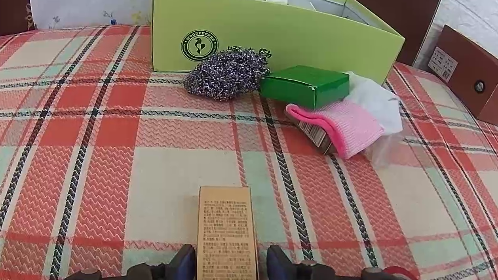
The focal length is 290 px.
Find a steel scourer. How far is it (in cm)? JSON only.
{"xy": [225, 77], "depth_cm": 24.5}
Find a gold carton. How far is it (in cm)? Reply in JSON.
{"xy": [228, 252], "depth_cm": 13.7}
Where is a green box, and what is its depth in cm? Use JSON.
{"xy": [276, 26], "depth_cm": 25.4}
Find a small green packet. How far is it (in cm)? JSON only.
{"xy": [305, 86], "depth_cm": 21.9}
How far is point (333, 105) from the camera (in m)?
0.244
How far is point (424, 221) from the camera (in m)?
0.217
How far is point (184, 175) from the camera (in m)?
0.204
